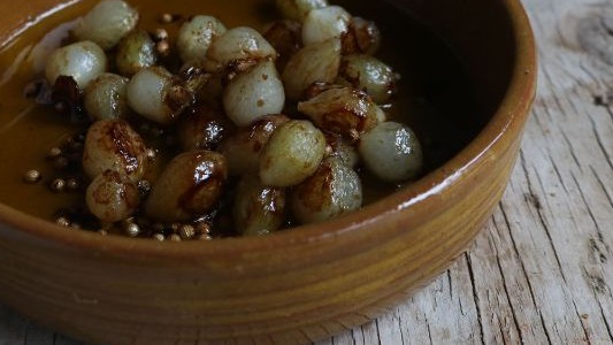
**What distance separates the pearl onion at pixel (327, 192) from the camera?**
48.3cm

